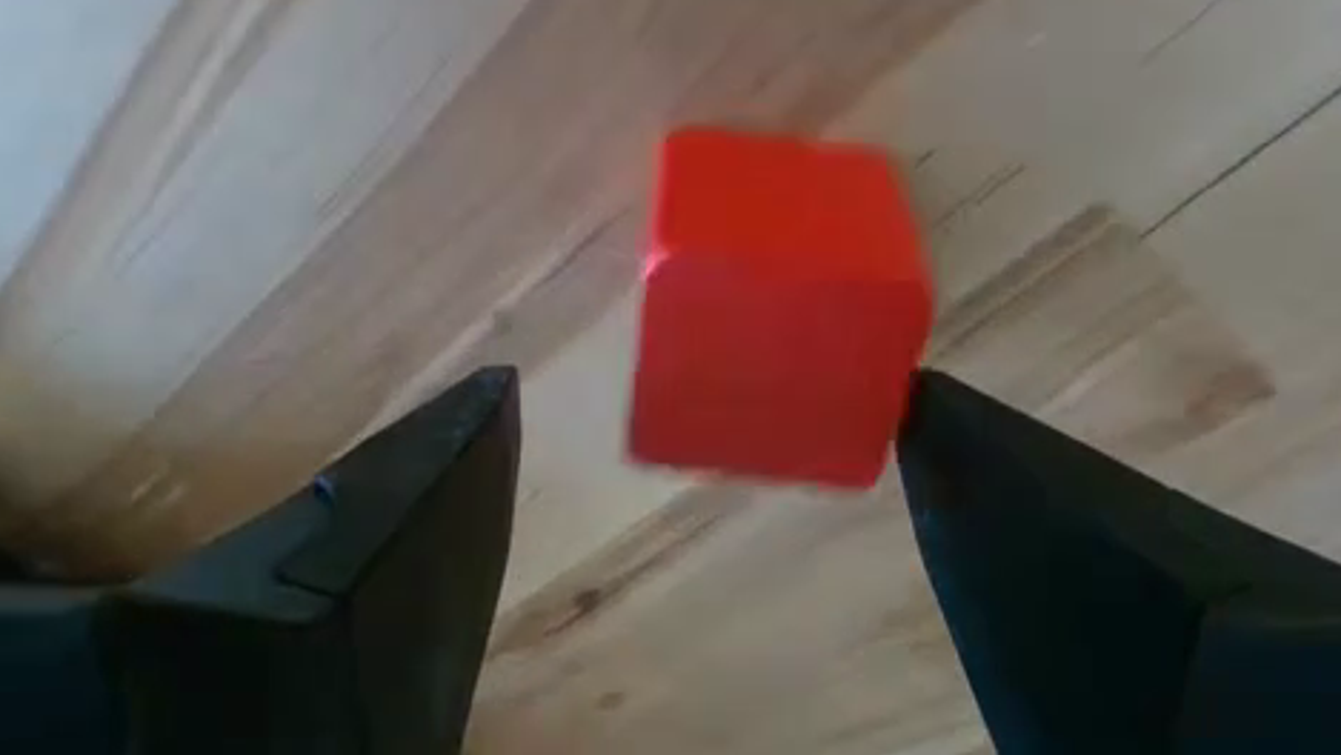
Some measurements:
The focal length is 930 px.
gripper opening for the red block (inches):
1.1
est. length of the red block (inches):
1.5
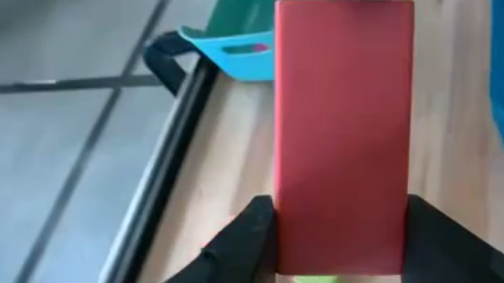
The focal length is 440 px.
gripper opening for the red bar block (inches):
1.1
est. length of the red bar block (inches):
2.3
